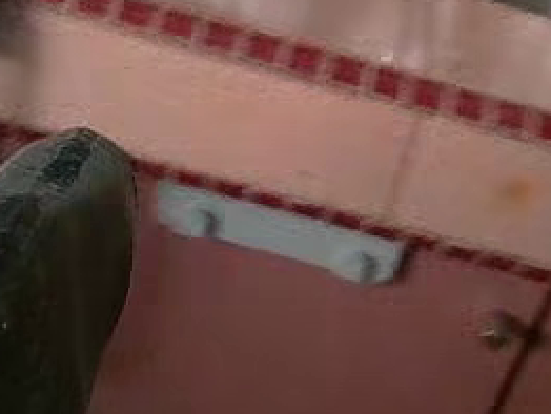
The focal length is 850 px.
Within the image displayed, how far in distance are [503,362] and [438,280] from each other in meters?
0.08

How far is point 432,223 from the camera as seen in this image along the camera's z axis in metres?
0.41

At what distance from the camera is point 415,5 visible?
1.527ft

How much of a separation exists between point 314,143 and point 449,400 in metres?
0.24

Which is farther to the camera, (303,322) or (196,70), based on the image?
(303,322)

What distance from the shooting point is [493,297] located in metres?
0.50

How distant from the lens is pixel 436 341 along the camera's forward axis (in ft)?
1.71

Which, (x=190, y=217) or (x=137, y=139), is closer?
(x=137, y=139)

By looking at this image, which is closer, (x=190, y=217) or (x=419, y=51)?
(x=419, y=51)

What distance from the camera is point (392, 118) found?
14.95 inches

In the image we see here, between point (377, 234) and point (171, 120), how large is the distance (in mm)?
121

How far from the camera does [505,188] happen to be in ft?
1.29

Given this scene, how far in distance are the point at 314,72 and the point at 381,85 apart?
3.2 cm

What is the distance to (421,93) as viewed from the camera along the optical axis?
0.38 metres

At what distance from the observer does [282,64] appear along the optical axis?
375 mm

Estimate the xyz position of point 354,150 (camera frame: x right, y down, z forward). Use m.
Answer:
(0.037, -0.027, 0.392)

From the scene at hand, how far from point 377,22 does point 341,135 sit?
0.256 ft

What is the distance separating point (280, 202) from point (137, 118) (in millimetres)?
82

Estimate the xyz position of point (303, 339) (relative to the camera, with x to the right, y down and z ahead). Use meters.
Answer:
(0.018, 0.081, 0.533)

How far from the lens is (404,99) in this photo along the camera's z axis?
37.7cm

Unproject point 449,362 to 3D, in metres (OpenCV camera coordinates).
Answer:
(0.109, 0.097, 0.530)
